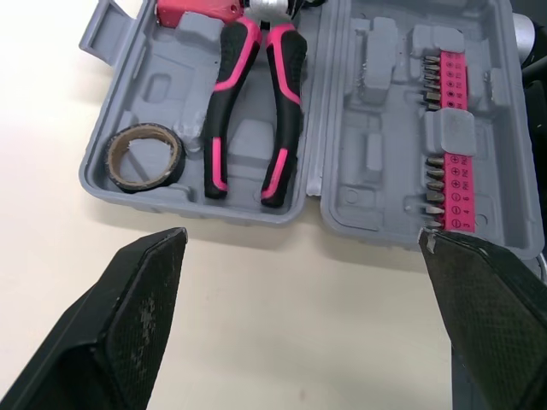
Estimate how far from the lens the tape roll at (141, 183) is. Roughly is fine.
Roughly 0.18 metres from the viewpoint.

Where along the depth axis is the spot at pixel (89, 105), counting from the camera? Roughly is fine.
About 0.21 metres from the camera.

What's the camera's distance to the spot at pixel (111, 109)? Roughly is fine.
Its depth is about 0.19 metres.

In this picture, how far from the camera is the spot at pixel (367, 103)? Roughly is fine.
It's about 0.21 metres away.

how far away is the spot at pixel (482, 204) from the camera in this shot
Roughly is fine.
The camera is 0.19 metres from the spot at pixel (482, 204).

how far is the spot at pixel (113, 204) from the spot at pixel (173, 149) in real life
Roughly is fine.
Just about 0.05 metres.

